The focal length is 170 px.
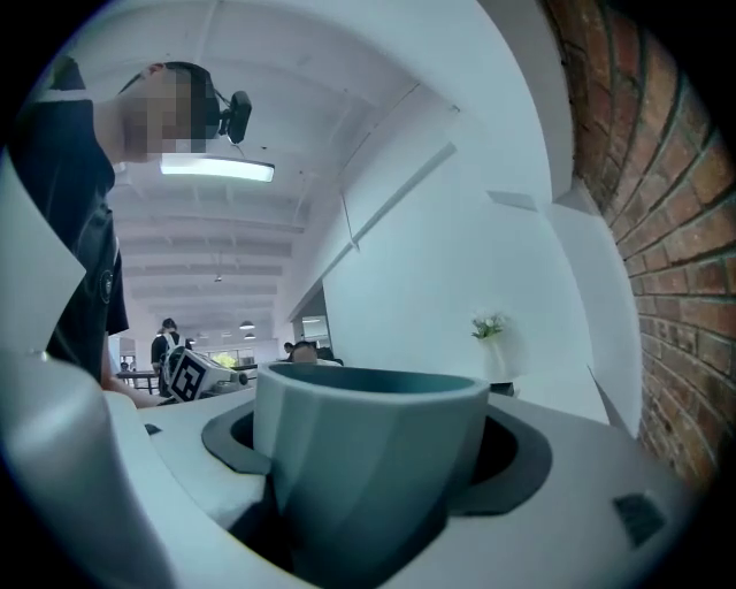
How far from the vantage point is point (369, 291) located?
1637mm

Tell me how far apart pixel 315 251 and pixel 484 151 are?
8.054 feet

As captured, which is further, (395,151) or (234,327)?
(234,327)

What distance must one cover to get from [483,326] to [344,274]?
62.54 inches

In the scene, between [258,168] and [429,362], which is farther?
[258,168]

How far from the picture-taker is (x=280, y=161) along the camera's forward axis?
1.784 meters

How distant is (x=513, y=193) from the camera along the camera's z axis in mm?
560

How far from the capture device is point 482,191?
790 mm

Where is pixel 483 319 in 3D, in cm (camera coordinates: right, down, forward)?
(53.3, 10.9, 71.8)

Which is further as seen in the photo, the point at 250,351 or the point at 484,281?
the point at 250,351

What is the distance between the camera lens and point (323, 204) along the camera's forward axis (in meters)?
2.371

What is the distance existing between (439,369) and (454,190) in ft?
3.795

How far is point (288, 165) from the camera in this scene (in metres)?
1.880

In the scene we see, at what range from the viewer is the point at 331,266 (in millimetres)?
2245

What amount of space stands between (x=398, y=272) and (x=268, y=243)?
140.16 inches

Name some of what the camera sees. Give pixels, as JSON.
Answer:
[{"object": "cup", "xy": [368, 461]}]

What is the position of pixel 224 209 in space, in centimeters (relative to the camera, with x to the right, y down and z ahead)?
(-229.3, -136.9, 212.2)

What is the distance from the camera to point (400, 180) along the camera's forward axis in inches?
47.56
